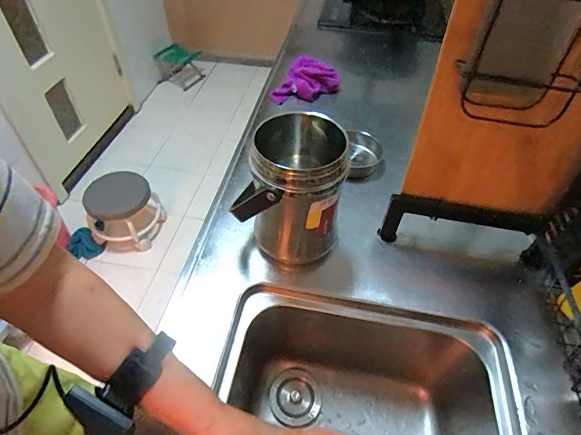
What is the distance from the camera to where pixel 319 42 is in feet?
4.715

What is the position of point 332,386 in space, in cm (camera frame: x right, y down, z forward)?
(7.6, 30.6, 68.7)

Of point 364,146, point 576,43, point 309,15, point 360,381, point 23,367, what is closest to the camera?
point 576,43

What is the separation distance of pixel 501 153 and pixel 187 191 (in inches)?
70.48

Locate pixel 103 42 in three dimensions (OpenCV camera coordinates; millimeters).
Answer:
(-1065, -998, 2150)

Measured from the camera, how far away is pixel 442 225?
0.659m

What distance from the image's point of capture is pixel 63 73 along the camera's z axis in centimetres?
198.4

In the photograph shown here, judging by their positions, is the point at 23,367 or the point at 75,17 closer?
the point at 23,367

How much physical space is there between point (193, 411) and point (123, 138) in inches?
89.04

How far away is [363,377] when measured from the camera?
689mm

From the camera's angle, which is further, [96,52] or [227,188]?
[96,52]

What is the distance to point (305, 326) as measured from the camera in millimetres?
718

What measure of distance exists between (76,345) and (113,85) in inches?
88.12

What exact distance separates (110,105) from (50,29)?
1.447 feet

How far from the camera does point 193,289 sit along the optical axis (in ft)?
1.944

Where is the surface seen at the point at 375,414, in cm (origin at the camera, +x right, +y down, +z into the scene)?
(14.8, 34.3, 66.0)

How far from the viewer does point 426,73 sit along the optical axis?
4.018 feet

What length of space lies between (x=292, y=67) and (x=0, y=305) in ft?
2.764

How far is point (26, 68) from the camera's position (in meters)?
1.839

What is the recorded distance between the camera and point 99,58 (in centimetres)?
215.4

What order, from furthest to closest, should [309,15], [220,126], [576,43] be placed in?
[220,126]
[309,15]
[576,43]

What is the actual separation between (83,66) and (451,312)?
2.235 m

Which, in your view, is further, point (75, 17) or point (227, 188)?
point (75, 17)
